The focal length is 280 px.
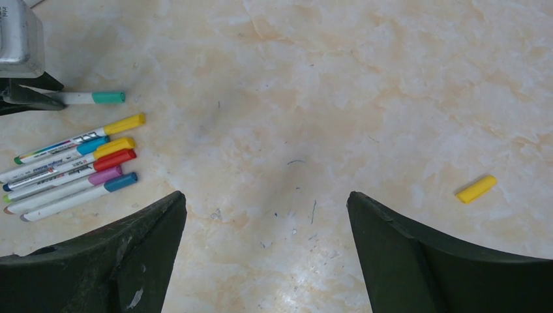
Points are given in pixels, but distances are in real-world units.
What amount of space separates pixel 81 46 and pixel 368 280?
0.371 m

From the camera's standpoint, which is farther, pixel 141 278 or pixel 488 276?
pixel 141 278

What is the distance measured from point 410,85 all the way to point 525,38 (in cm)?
14.1

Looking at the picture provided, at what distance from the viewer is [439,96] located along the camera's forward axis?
304 mm

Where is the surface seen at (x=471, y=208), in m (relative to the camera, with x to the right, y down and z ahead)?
(0.204, 0.052, 0.292)

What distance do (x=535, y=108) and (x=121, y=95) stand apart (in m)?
0.447

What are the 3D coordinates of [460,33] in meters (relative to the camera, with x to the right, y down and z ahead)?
(0.206, -0.140, 0.311)

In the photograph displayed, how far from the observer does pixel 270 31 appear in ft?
1.031

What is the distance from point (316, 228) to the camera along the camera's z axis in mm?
291

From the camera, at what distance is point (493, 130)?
300 millimetres

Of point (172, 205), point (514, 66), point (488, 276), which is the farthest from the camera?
point (514, 66)

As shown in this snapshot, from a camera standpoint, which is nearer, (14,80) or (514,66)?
(14,80)

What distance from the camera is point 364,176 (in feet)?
0.973

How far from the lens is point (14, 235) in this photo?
0.294 metres

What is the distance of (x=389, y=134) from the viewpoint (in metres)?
0.301

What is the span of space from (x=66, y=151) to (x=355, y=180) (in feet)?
1.000

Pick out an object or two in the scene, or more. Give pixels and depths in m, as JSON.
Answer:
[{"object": "loose yellow cap", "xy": [476, 189], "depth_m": 0.285}]

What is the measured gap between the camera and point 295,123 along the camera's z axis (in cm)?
30.3
